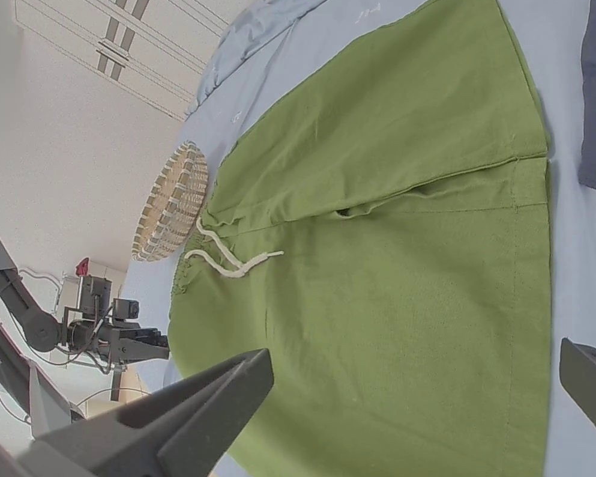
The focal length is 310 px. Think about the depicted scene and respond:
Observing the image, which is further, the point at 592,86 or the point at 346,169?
the point at 346,169

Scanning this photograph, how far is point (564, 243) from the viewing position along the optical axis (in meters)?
0.127

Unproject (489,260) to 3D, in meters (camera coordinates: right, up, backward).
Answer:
(0.109, -0.015, -0.158)

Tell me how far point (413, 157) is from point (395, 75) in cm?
13.2

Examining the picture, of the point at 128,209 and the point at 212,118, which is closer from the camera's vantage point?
the point at 212,118

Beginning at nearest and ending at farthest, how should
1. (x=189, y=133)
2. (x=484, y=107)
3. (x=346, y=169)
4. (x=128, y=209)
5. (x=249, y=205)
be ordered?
(x=484, y=107) < (x=346, y=169) < (x=249, y=205) < (x=189, y=133) < (x=128, y=209)

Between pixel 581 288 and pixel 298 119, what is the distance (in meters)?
0.334

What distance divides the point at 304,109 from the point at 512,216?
0.905ft

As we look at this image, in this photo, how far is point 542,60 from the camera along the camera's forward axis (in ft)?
0.520

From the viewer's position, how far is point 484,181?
6.47 inches

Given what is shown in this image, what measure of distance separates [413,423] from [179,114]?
8.834 ft

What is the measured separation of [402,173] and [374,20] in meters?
0.324

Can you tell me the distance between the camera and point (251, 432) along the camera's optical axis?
0.837 ft

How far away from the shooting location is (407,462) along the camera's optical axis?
0.533 ft

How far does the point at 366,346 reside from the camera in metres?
0.219

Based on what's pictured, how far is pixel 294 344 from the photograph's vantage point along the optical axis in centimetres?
27.1

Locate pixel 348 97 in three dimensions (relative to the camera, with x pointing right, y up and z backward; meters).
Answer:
(0.049, 0.153, -0.318)

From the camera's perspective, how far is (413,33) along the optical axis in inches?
11.04

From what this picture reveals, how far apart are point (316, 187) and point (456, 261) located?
0.463 feet

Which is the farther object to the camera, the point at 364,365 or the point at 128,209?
the point at 128,209

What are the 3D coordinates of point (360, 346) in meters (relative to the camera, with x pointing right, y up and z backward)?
(0.043, -0.080, -0.224)

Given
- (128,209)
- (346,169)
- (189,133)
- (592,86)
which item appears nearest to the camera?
(592,86)

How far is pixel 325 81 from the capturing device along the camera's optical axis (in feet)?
1.112
